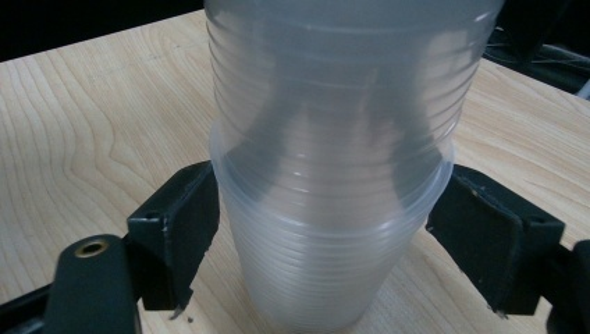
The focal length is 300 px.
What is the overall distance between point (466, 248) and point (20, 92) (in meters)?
0.35

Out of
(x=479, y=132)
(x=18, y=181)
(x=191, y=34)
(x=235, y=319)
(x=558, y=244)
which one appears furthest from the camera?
(x=191, y=34)

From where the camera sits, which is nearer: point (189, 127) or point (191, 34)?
point (189, 127)

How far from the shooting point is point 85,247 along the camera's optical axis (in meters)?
0.06

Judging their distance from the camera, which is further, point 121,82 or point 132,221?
point 121,82

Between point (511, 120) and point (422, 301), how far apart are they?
0.19 meters

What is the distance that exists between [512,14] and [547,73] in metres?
0.33

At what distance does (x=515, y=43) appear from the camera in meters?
1.39

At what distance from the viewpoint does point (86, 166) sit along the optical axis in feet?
0.68

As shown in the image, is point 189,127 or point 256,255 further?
point 189,127

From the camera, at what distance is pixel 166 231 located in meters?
0.07

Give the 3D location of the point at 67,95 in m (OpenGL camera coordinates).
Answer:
(-0.199, 0.062, -0.262)

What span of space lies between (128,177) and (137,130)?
1.94 inches

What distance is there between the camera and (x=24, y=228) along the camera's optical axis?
0.572 ft

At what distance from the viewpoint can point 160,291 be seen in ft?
0.23

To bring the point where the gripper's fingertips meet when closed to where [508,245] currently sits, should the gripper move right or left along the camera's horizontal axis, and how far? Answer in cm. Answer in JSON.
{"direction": "right", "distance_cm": 4.0}

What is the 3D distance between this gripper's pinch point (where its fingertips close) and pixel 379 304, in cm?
8.0

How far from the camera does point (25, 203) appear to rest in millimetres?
186

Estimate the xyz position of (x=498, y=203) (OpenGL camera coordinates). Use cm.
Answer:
(5.0, -0.9, -7.3)

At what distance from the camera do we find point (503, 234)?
7.0 centimetres

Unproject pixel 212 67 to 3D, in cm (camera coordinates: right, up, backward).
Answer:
(-8.1, 9.8, -29.9)

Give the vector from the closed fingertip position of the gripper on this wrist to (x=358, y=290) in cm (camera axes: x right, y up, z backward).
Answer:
(1.5, -4.0, -0.1)

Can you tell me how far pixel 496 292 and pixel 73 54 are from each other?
0.39 metres

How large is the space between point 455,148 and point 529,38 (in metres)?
1.46

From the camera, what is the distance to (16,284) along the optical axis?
0.502 ft

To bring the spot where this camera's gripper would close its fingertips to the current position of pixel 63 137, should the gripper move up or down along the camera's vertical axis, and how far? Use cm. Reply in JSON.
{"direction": "up", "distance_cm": 2.9}

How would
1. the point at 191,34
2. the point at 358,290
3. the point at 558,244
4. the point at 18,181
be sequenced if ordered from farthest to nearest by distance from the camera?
the point at 191,34 → the point at 18,181 → the point at 358,290 → the point at 558,244
